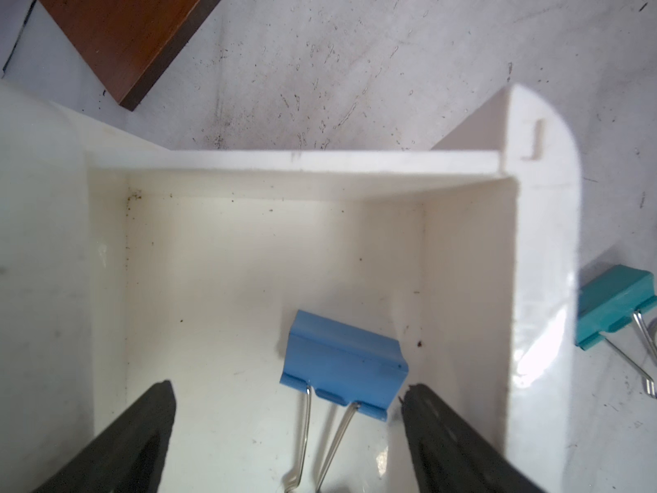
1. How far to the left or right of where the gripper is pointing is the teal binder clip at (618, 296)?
0.198 m to the right to line up with the teal binder clip at (618, 296).
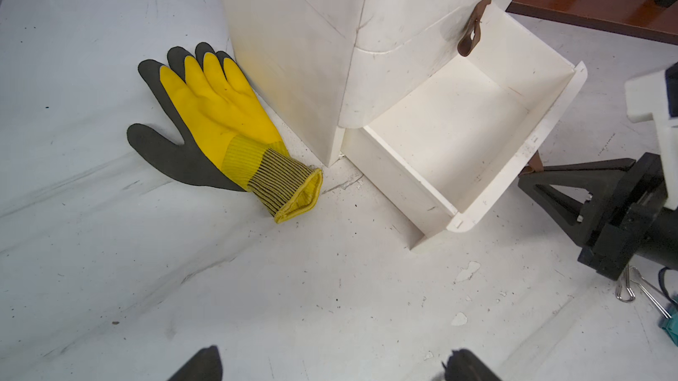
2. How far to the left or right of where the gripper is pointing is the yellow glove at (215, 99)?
0.132 m to the left to line up with the yellow glove at (215, 99).
